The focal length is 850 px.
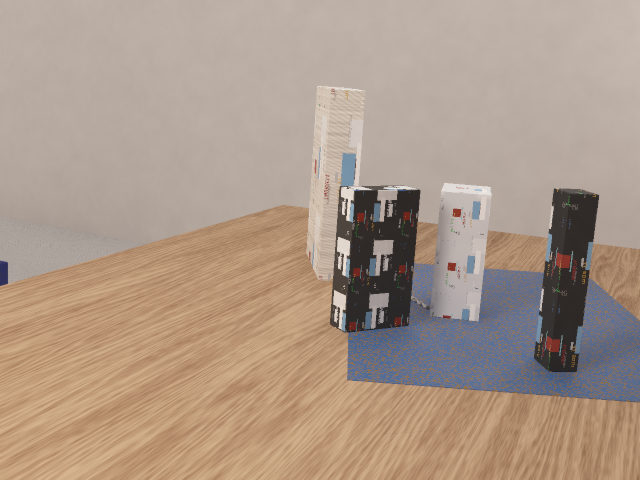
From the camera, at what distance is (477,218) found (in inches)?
44.00

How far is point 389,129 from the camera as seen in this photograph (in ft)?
15.312

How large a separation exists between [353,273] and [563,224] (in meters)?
0.256

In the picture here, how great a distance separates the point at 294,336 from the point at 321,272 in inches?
11.46

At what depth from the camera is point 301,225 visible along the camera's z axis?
178.8cm

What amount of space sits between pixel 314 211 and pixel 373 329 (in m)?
0.376

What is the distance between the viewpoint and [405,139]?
463.1cm

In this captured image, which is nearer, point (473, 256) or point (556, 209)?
point (556, 209)

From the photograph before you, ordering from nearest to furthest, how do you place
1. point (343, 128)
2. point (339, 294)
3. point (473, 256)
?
1. point (339, 294)
2. point (473, 256)
3. point (343, 128)

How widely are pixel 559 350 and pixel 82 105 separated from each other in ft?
16.960

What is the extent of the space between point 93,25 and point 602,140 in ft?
10.789

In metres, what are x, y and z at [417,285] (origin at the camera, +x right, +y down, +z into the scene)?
(0.151, 0.070, 1.323)

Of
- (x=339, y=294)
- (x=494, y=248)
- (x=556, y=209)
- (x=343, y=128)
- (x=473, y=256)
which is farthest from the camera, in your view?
(x=494, y=248)

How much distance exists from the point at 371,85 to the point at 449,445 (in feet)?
13.351

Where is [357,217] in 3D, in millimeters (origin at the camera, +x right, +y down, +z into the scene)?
(45, -27, 1028)

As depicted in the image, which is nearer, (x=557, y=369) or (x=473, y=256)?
(x=557, y=369)

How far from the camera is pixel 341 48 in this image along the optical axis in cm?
473.6

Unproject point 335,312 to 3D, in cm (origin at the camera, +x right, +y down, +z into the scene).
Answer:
(1.9, 9.1, 106.9)

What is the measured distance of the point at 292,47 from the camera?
4.878 metres

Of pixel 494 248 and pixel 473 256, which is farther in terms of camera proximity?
pixel 494 248

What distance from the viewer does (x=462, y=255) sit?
113.0 cm

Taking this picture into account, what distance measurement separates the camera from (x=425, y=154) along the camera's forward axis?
4589 millimetres

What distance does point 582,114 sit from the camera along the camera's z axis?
4179mm
